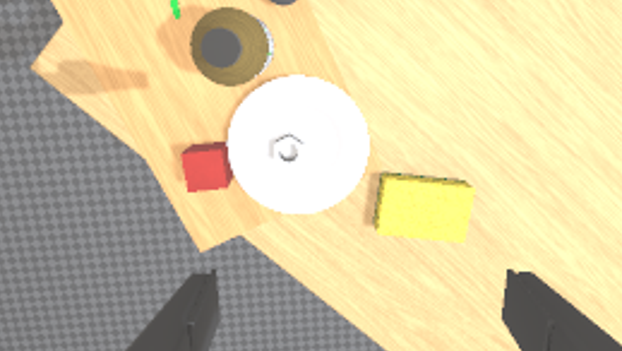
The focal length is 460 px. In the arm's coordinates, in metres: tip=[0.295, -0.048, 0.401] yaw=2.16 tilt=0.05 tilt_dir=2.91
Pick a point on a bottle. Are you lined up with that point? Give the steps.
Bottle: pixel (229, 46)
Going straight down, the gripper lands at: (315, 100)
Offset right in the image: about -0.070 m
Offset up in the image: about 0.057 m
Image right, in the arm's axes = (cos(yaw), sin(yaw)) = (cos(2.16), sin(2.16)) = (-0.556, 0.831)
Image up, in the arm's axes = (-sin(yaw), cos(yaw)) = (-0.831, -0.556)
Move = offset right * image right + offset up * image up = -0.070 * (-0.556, 0.831) + 0.057 * (-0.831, -0.556) = (-0.008, -0.090) m
New position = tip + move = (0.295, -0.048) + (-0.008, -0.090) = (0.287, -0.138) m
Length of the move = sqrt((-0.008)^2 + (-0.090)^2) = 0.090 m
Lined up (within 0.02 m)? 0.090 >= 0.02, so no
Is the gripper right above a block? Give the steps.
Block: pixel (207, 167)
Going straight down, the gripper lands at: (315, 100)
Offset right in the image: about -0.114 m
Offset up in the image: about -0.064 m
Image right, in the arm's axes = (cos(yaw), sin(yaw)) = (cos(2.16), sin(2.16)) = (-0.556, 0.831)
Image up, in the arm's axes = (-sin(yaw), cos(yaw)) = (-0.831, -0.556)
Move = offset right * image right + offset up * image up = -0.114 * (-0.556, 0.831) + (-0.064) * (-0.831, -0.556) = (0.117, -0.059) m
New position = tip + move = (0.295, -0.048) + (0.117, -0.059) = (0.412, -0.107) m
Length of the move = sqrt(0.117^2 + (-0.059)^2) = 0.131 m
Lined up (within 0.02 m)? 0.131 >= 0.02, so no
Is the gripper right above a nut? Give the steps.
Nut: pixel (289, 140)
Going straight down, the gripper lands at: (315, 100)
Offset right in the image: about -0.029 m
Offset up in the image: about -0.042 m
Image right, in the arm's axes = (cos(yaw), sin(yaw)) = (cos(2.16), sin(2.16)) = (-0.556, 0.831)
Image up, in the arm's axes = (-sin(yaw), cos(yaw)) = (-0.831, -0.556)
Move = offset right * image right + offset up * image up = -0.029 * (-0.556, 0.831) + (-0.042) * (-0.831, -0.556) = (0.051, -0.001) m
New position = tip + move = (0.295, -0.048) + (0.051, -0.001) = (0.346, -0.049) m
Length of the move = sqrt(0.051^2 + (-0.001)^2) = 0.051 m
Lined up (within 0.02 m)? 0.051 >= 0.02, so no
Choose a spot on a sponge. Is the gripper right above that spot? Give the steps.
Sponge: pixel (423, 207)
Going straight down, the gripper lands at: (315, 100)
Offset right in the image: about 0.119 m
Offset up in the image: about -0.118 m
Image right, in the arm's axes = (cos(yaw), sin(yaw)) = (cos(2.16), sin(2.16)) = (-0.556, 0.831)
Image up, in the arm's axes = (-sin(yaw), cos(yaw)) = (-0.831, -0.556)
Move = offset right * image right + offset up * image up = 0.119 * (-0.556, 0.831) + (-0.118) * (-0.831, -0.556) = (0.032, 0.164) m
New position = tip + move = (0.295, -0.048) + (0.032, 0.164) = (0.327, 0.116) m
Length of the move = sqrt(0.032^2 + 0.164^2) = 0.167 m
Lined up (within 0.02 m)? 0.167 >= 0.02, so no
